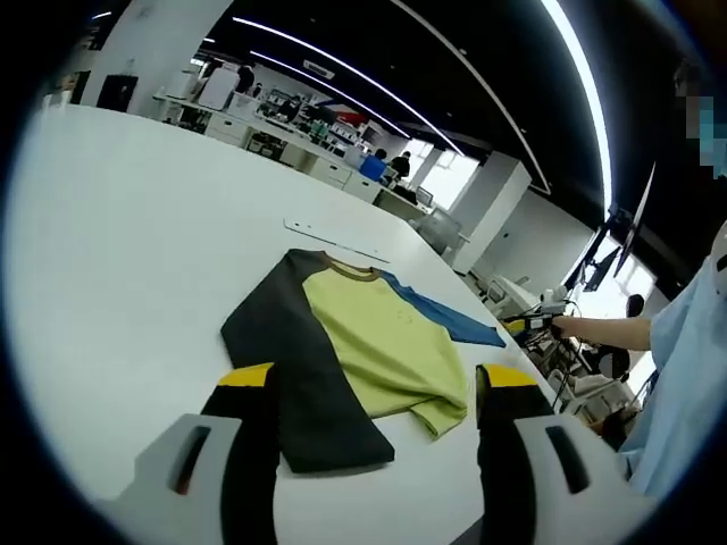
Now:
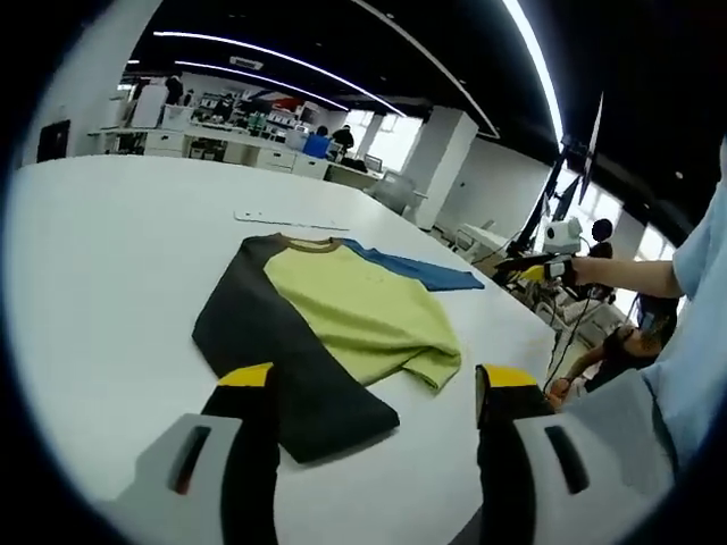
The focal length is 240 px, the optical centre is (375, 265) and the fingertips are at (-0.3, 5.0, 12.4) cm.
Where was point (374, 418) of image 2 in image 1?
[373, 448]
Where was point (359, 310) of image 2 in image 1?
[383, 346]
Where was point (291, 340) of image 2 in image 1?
[314, 359]
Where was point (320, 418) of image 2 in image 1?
[325, 437]
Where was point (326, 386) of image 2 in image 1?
[339, 412]
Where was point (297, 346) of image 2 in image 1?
[318, 367]
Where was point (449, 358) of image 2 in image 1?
[455, 409]
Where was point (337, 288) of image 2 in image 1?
[368, 320]
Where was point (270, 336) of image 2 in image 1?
[297, 352]
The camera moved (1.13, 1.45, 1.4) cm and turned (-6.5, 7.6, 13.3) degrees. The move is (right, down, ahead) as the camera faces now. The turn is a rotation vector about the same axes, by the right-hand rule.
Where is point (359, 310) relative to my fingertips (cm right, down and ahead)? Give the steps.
In image 1: (383, 346)
Lens distortion: small
Without the rotation = (383, 346) rotated by (6.5, -7.6, -13.3) degrees = (366, 317)
Shift in x = 366 - 359 = 7 px, too small to triangulate
Estimated depth ~ 30.9 cm
Right of the camera = (x - centre x) * depth / focal length = (359 - 375) * 30.9 / 240 = -2.1 cm
Down from the camera = (y - centre y) * depth / focal length = (310 - 265) * 30.9 / 240 = 5.8 cm
From the fingertips = (right, down, depth) - fingertips = (-2.1, 5.8, 30.9) - (-0.3, 5.0, 12.4) = (-1.8, 0.8, 18.5) cm
Between the fingers? no
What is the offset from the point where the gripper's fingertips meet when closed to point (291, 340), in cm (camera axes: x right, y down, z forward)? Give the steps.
In image 1: (314, 359)
Lens distortion: too large to triangulate
Estimated depth ~ 22.1 cm
Right of the camera ~ -8.4 cm
Down from the camera ~ 7.4 cm
From the fingertips = (right, down, depth) - fingertips = (-8.4, 7.4, 22.1) - (-0.3, 5.0, 12.4) = (-8.1, 2.4, 9.7) cm
Between the fingers? no
